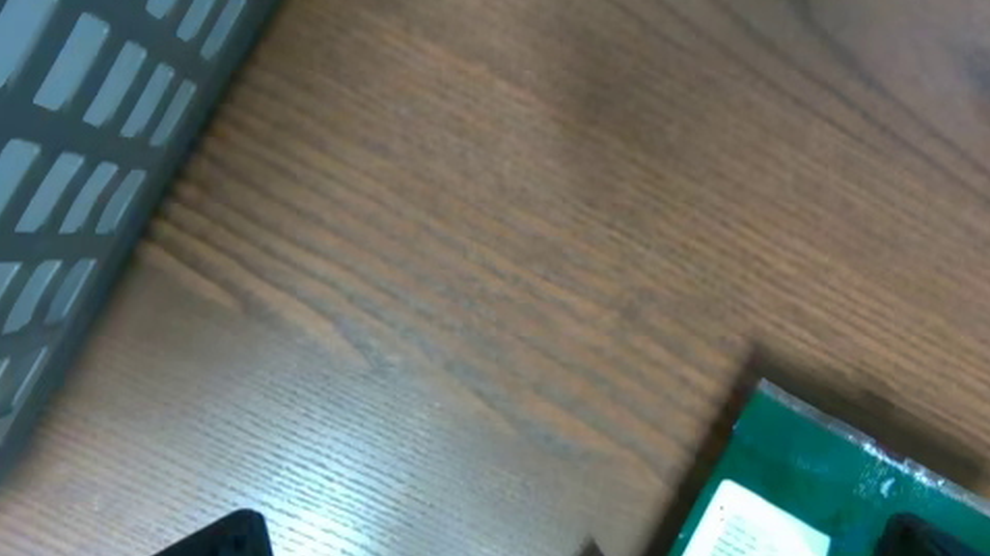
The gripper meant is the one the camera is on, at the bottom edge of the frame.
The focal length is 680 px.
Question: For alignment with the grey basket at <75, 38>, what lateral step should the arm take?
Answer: Left 122 millimetres

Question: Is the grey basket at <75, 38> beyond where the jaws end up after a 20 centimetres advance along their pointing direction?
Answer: No

